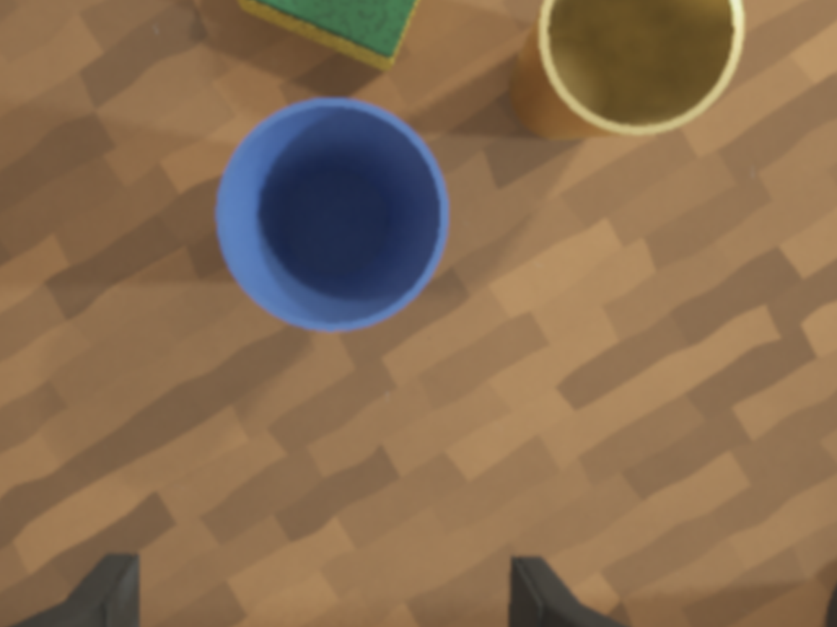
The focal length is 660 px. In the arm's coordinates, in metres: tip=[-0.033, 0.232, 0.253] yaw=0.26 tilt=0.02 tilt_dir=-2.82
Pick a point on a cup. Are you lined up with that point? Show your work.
Cup: pixel (332, 213)
Where the gripper would land: (337, 384)
Gap right in the image ≈ -0.005 m
Gap up in the image ≈ 0.097 m
Image right, in the arm's axes = (cos(yaw), sin(yaw)) = (cos(0.26), sin(0.26)) = (0.966, 0.257)
Image up, in the arm's axes = (-sin(yaw), cos(yaw)) = (-0.257, 0.966)
Move = gap right * image right + gap up * image up = -0.005 * (0.966, 0.257) + 0.097 * (-0.257, 0.966) = (-0.030, 0.092) m
Target = tip + move = (-0.033, 0.232) + (-0.030, 0.092) = (-0.063, 0.324) m
Distance to move = sqrt((-0.030)^2 + 0.092^2) = 0.097 m
Lined up (within 0.02 m)? 0.097 >= 0.02, so no
